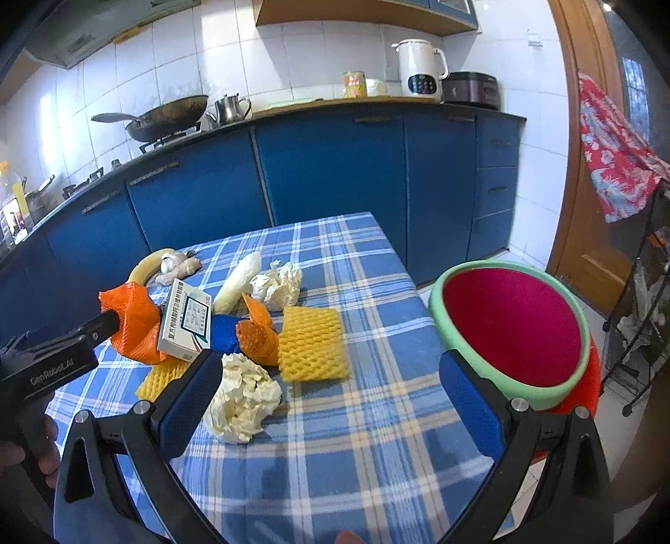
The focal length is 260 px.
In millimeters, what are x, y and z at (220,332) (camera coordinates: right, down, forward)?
(-107, 53, 223)

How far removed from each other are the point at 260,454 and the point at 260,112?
0.71m

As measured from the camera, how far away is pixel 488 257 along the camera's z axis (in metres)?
1.21

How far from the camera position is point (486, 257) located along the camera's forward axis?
1207 millimetres

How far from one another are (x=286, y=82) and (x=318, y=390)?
1.22 m

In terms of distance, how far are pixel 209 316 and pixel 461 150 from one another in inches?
39.40

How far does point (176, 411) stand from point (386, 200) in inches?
33.13

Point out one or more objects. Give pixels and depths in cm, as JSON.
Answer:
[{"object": "crumpled white paper ball", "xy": [243, 398], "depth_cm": 16.5}, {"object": "blue checked tablecloth", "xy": [356, 419], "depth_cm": 17.6}]

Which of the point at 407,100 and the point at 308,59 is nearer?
the point at 407,100

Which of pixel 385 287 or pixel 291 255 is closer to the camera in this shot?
pixel 385 287

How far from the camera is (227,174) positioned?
600 mm

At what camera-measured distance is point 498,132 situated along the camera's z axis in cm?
83.5

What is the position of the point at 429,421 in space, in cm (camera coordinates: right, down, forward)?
(7.3, 10.9, 16.2)

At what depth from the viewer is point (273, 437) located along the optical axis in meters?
0.17

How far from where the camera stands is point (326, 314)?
9.84 inches

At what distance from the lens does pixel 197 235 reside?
0.65m

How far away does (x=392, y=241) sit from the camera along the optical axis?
0.91 meters

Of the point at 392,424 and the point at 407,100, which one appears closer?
the point at 392,424
